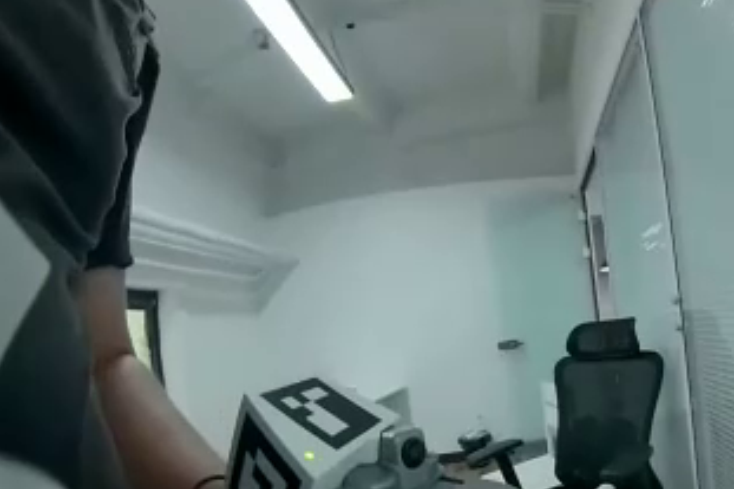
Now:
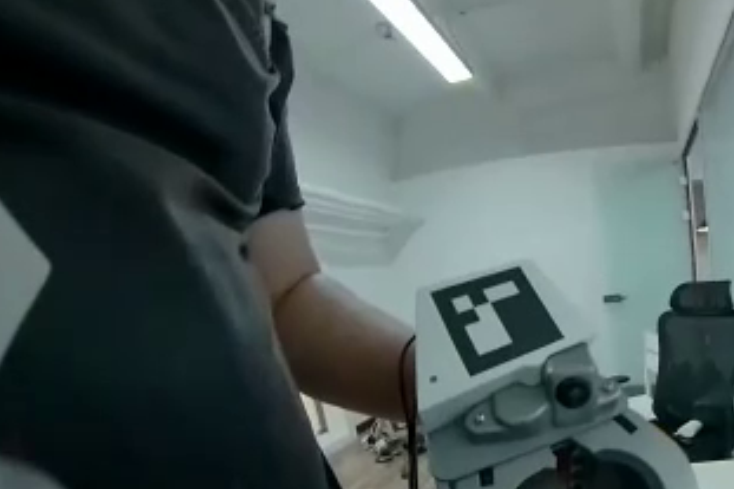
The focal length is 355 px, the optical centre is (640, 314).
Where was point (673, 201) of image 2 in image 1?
[571, 239]
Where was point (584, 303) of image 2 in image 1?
[475, 352]
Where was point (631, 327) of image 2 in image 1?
[529, 376]
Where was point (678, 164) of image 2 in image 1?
[576, 198]
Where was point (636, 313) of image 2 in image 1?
[533, 359]
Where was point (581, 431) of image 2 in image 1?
moved
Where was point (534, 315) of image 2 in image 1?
moved
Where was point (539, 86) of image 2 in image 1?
[429, 114]
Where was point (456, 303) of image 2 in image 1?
moved
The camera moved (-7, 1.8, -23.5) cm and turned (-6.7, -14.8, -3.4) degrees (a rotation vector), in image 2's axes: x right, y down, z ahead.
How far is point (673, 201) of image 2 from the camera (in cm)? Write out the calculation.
Same point in image 1: (571, 239)
Lens distortion: small
With the camera's turn undone = (571, 239) rotated by (6.7, 14.8, 3.4) degrees = (669, 194)
Disparity in y = 194 - 201 = -7 px, too small to triangulate
Estimated depth ≈ 325.5 cm
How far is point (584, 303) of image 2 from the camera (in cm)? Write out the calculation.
Same point in image 1: (475, 352)
Lens distortion: too large to triangulate
Estimated depth ≈ 328.8 cm
